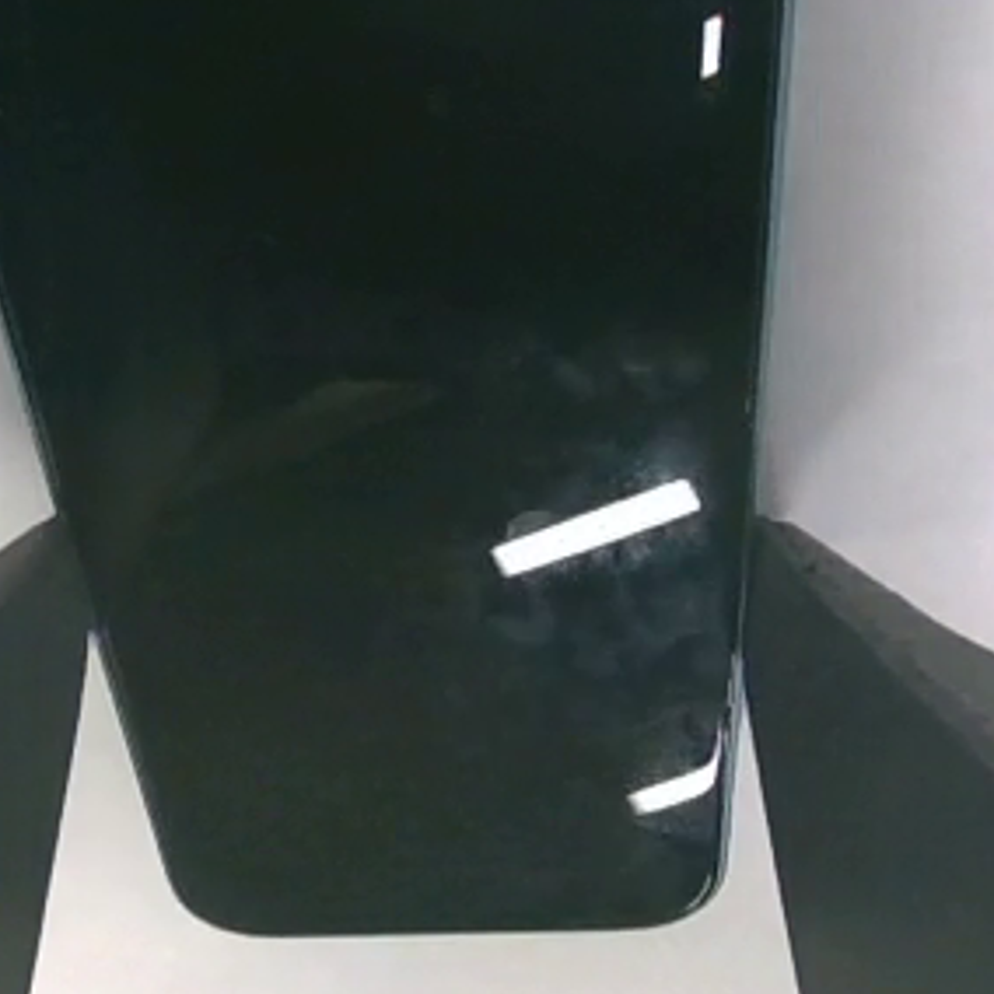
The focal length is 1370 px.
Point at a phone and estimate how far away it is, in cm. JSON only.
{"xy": [358, 40], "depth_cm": 11.5}
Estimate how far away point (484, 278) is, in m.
0.127
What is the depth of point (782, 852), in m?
0.131
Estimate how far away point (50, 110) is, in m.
0.121
